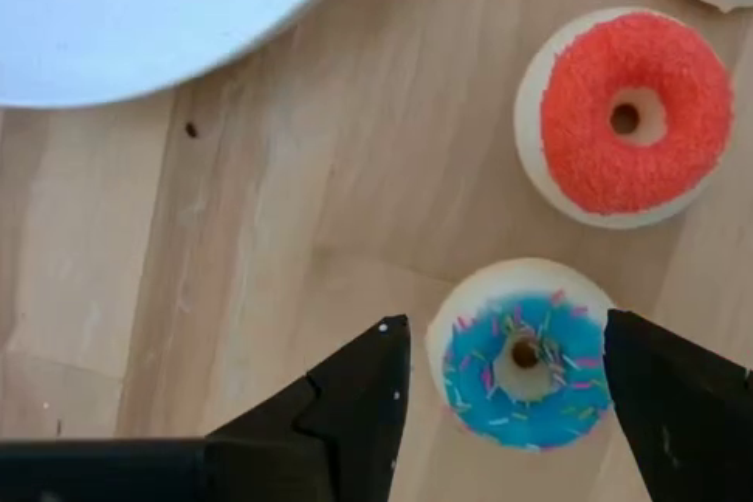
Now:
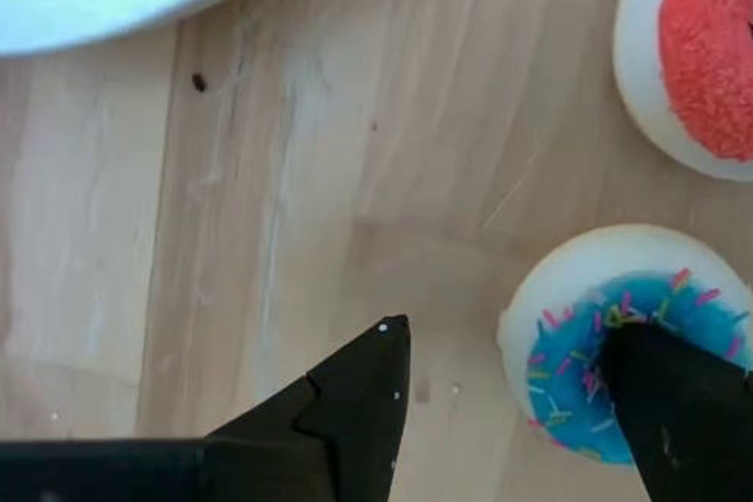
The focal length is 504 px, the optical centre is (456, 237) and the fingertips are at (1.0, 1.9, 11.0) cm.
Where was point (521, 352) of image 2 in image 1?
[440, 353]
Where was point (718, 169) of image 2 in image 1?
[590, 219]
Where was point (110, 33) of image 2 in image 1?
[133, 95]
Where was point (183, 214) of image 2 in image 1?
[172, 235]
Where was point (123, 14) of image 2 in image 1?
[145, 81]
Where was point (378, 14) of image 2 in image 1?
[339, 83]
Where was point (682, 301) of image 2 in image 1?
[560, 316]
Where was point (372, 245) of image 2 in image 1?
[328, 267]
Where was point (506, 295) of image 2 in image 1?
[433, 309]
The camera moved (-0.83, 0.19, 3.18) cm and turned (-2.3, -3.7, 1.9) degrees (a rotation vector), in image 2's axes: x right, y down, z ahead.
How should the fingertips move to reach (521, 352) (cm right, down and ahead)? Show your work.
In image 1: (440, 353)
Lens distortion: small
With the camera's turn undone = (440, 353) rotated by (2.3, 3.7, -1.9) degrees = (476, 332)
Shift in x = 476 - 521 = -45 px
Pixels from centre = 476 - 456 = 20 px
Depth = (focal length * move right - pixels from centre * move ahead) / shift = (504 * (-0.83) - 20 * 3.18) / (-45) = (-418.32 - 63.6) / (-45) = -481.92 / (-45) = 10.7 cm
Right of the camera = (x - centre x) * depth / focal length = (521 - 456) * 10.7 / 504 = 1.4 cm
Down from the camera = (y - centre y) * depth / focal length = (352 - 237) * 10.7 / 504 = 2.4 cm
Offset = (right, down, depth) - fingertips = (1.4, 2.4, 10.7) - (1.0, 1.9, 11.0) = (0.4, 0.5, -0.3) cm
Is that point where the fingertips would close? yes
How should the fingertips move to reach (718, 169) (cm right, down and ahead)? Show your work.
In image 1: (590, 219)
Lens distortion: small
With the camera's turn undone = (590, 219) rotated by (2.3, 3.7, -1.9) degrees = (625, 193)
Shift in x = 625 - 718 = -93 px
Pixels from centre = 625 - 456 = 169 px
Depth = (focal length * move right - pixels from centre * move ahead) / shift = (504 * (-0.83) - 169 * 3.18) / (-93) = (-418.32 - 537.42) / (-93) = -955.74 / (-93) = 10.3 cm
Right of the camera = (x - centre x) * depth / focal length = (718 - 456) * 10.3 / 504 = 5.4 cm
Down from the camera = (y - centre y) * depth / focal length = (169 - 237) * 10.3 / 504 = -1.4 cm
Offset = (right, down, depth) - fingertips = (5.4, -1.4, 10.3) - (1.0, 1.9, 11.0) = (4.4, -3.3, -0.7) cm
Is that point where the fingertips would close? no
